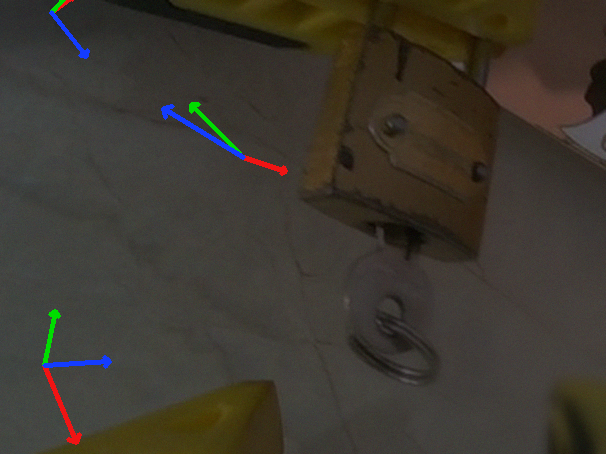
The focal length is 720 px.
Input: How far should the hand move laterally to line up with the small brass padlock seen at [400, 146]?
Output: 0.2 cm to the left
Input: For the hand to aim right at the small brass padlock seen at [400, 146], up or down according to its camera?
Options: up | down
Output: up
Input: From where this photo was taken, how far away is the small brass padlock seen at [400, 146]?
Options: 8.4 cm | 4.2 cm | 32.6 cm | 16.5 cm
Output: 8.4 cm
